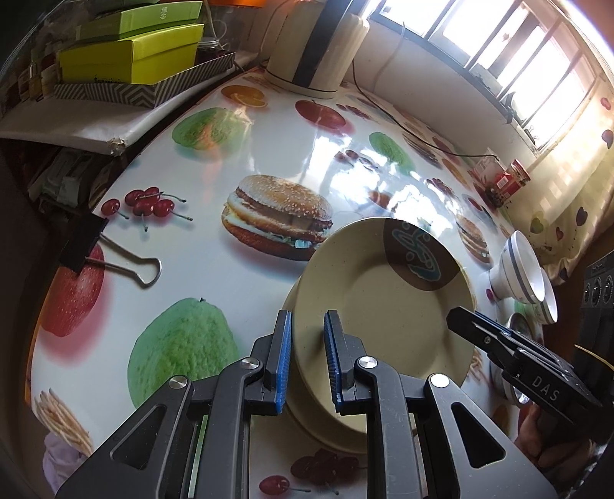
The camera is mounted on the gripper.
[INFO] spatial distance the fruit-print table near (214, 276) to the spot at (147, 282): 48 mm
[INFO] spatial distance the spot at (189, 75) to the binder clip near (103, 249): 280 mm
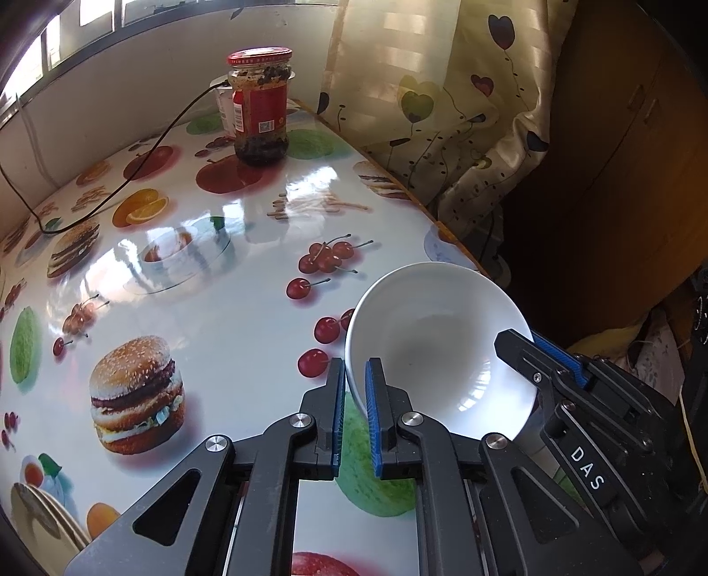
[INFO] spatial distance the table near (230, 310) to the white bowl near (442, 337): 145 mm
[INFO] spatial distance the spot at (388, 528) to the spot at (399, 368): 108 mm
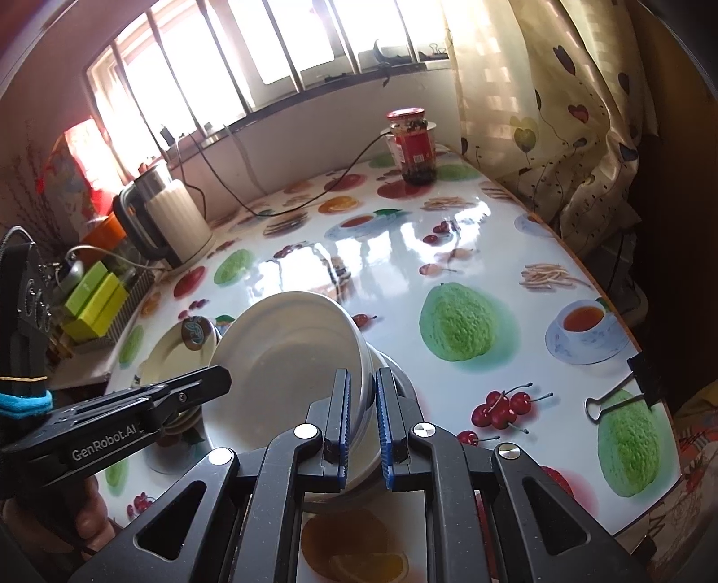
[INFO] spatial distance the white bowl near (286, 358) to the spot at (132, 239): 464 mm
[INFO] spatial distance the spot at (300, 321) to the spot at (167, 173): 546 mm
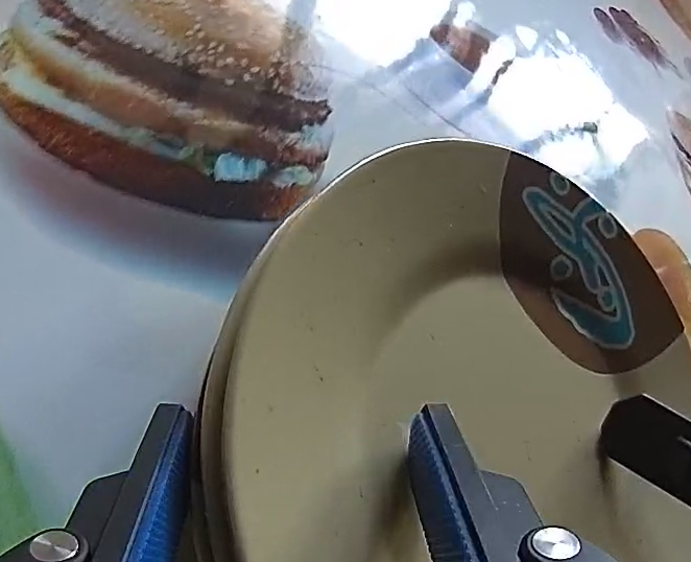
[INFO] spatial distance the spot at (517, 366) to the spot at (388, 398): 40 mm
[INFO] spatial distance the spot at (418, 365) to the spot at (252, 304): 43 mm
